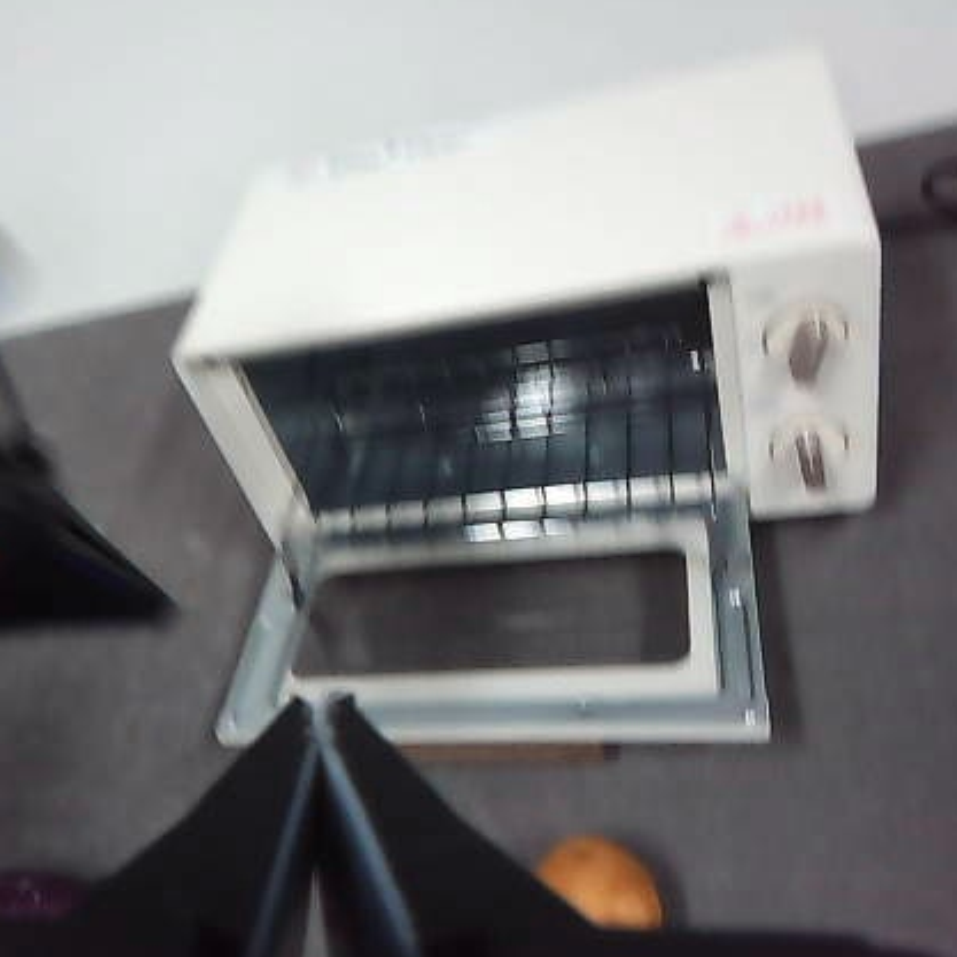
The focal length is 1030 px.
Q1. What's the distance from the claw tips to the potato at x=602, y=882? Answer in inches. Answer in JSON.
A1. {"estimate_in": 14.4}

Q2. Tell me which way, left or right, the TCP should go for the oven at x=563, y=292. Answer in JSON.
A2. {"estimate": "right"}

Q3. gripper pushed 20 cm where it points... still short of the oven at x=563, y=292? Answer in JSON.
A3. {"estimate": true}

